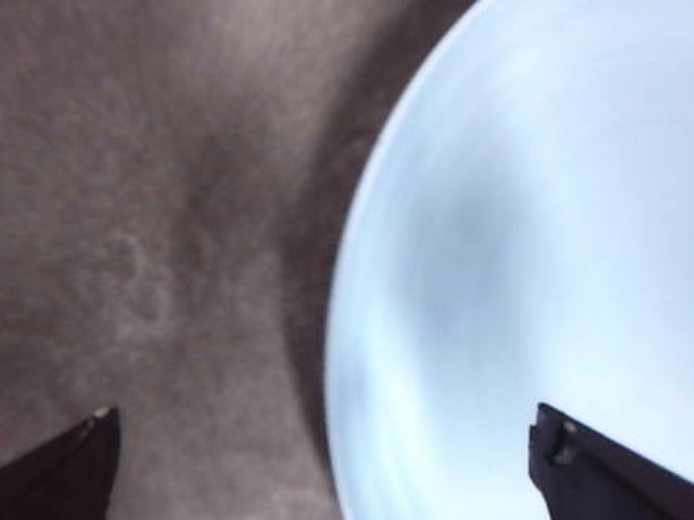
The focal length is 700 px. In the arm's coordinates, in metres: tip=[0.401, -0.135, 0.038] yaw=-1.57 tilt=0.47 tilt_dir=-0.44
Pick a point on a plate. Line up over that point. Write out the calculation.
Plate: at (595, 224)
Spot straight below the gripper: (320, 426)
Gap right in the picture ~ 0.072 m
Gap up in the picture ~ 0.044 m
Picture right, in the arm's axes = (cos(yaw), sin(yaw)) = (cos(-1.57), sin(-1.57)) = (0.001, -1.000)
Picture up, in the arm's axes = (-sin(yaw), cos(yaw)) = (1.000, 0.001)
Move = gap right * picture right + gap up * picture up = 0.072 * (0.001, -1.000) + 0.044 * (1.000, 0.001) = (0.044, -0.072) m
Target = tip + move = (0.401, -0.135) + (0.044, -0.072) = (0.445, -0.207) m
Length of the move = sqrt(0.044**2 + (-0.072)**2) = 0.084 m
Lined up before moving (within 0.02 m)? 0.084 >= 0.02, so no
